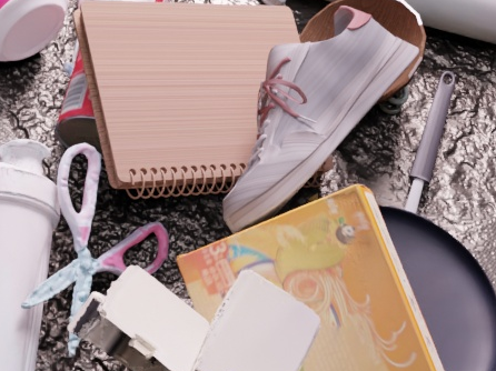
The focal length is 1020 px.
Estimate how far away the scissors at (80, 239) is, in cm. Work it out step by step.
Edge pixels: (84, 143), (41, 305)
Physical size parallel to the image plane ≈ 13.0 cm
Size in the image = √((84 - 41)² + (305 - 143)²) = 168 px
Depth = focal length · physical size / size in the image = 1020 · 13.0 / 168 = 78.9 cm
